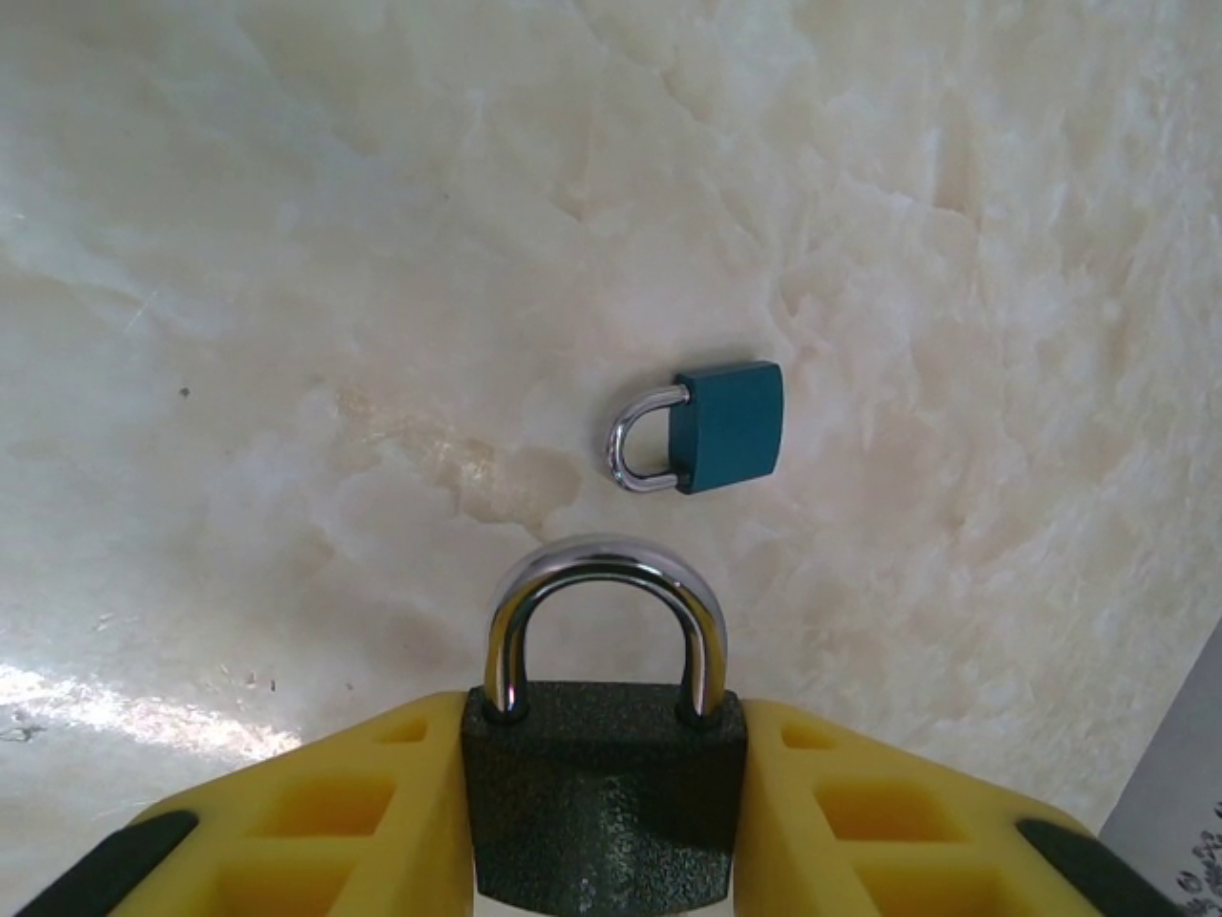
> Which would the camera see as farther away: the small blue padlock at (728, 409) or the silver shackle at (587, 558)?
The small blue padlock
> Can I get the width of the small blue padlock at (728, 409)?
3.6 cm
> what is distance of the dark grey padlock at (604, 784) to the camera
8.3 cm
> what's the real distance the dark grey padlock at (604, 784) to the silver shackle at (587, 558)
2.5 cm
